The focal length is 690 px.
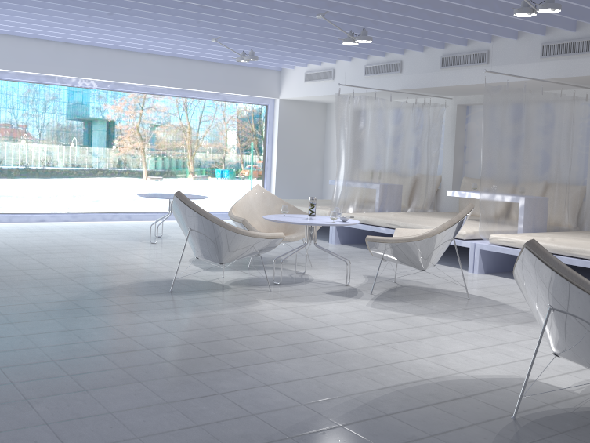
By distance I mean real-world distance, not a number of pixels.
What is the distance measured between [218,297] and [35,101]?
23.4 feet

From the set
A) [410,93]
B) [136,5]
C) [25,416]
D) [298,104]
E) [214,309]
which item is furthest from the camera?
[298,104]

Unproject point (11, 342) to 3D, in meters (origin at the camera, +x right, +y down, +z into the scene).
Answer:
(-1.51, 0.64, 3.68)

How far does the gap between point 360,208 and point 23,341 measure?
572cm

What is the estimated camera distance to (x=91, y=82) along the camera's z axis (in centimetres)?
963

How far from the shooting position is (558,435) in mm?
2824

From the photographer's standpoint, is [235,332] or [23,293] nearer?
[235,332]

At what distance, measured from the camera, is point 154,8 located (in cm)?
696

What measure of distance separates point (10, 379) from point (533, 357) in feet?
7.49

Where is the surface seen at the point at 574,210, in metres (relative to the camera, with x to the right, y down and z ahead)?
(3.10, -0.13, 7.80)

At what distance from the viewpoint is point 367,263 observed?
716 cm

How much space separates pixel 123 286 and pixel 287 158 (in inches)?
258

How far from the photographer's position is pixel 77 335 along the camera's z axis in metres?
3.87

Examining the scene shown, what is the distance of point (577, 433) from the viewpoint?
9.38ft

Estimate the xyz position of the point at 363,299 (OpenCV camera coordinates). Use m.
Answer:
(0.52, 0.59, 5.30)

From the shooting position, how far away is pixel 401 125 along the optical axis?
30.1 feet

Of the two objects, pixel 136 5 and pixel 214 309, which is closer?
pixel 214 309

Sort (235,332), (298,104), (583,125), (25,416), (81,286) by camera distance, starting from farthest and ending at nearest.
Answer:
(298,104), (583,125), (81,286), (235,332), (25,416)

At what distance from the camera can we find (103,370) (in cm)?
331

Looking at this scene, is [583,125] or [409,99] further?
[409,99]

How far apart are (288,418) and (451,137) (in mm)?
7467

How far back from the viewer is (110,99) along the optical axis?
11.5m

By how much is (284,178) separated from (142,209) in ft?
8.48
